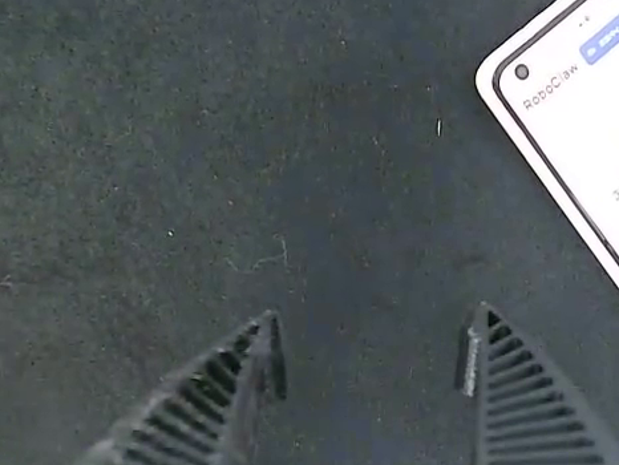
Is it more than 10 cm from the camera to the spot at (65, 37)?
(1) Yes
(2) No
1
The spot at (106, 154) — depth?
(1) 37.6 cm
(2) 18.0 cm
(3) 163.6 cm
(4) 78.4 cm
2
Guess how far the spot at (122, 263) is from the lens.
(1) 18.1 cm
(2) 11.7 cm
1
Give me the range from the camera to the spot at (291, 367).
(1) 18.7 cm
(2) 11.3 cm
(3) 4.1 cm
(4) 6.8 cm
1
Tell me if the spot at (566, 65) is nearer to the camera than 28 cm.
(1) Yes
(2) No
1
